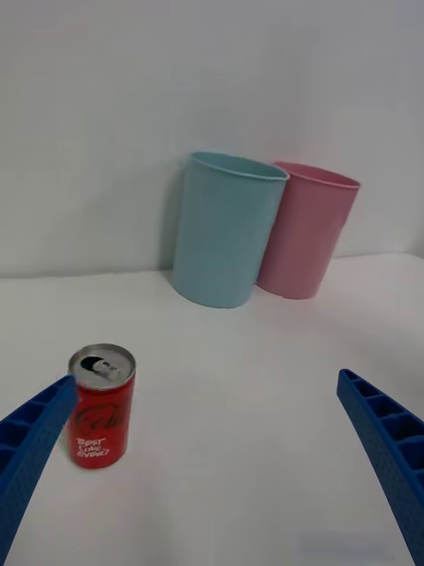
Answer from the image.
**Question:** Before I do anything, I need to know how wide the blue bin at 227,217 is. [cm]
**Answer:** 14.6 cm

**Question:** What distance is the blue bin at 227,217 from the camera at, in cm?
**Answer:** Maybe 51.7 cm.

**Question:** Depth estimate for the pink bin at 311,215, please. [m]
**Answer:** Depth: 0.587 m.

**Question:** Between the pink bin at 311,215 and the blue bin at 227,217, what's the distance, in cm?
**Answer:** They're about 16.2 cm apart.

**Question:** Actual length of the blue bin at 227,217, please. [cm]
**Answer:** I'd put the blue bin at 227,217 at 26.3 cm.

